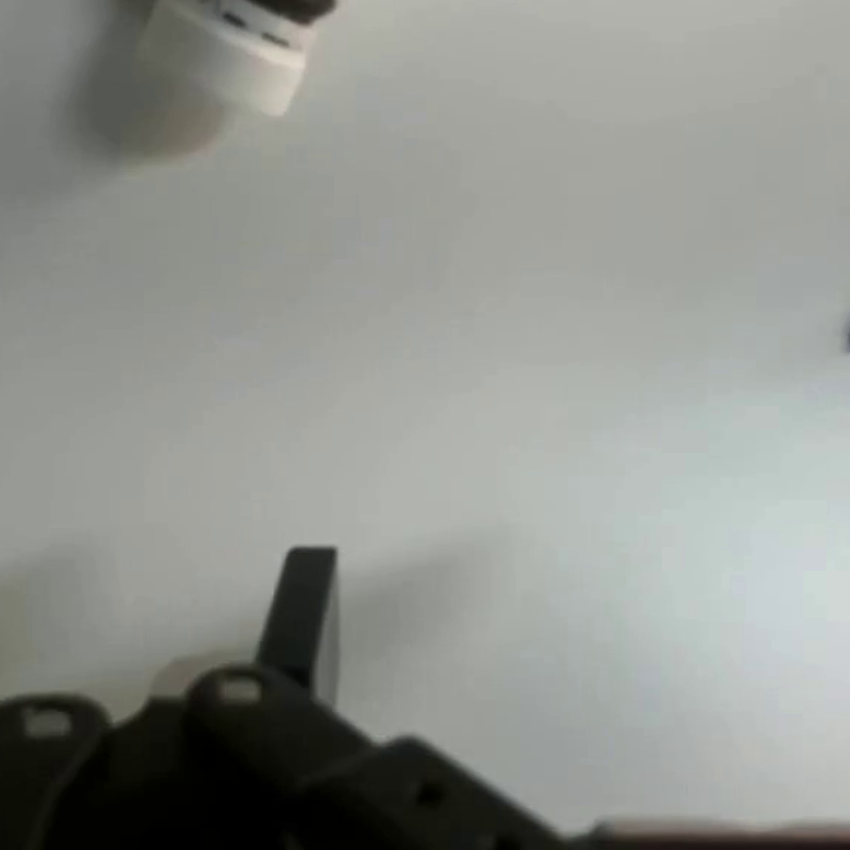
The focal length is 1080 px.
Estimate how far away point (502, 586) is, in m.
0.25
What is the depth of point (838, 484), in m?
0.27
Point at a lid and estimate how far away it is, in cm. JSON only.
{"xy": [213, 40], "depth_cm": 14.3}
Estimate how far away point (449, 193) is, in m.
0.19
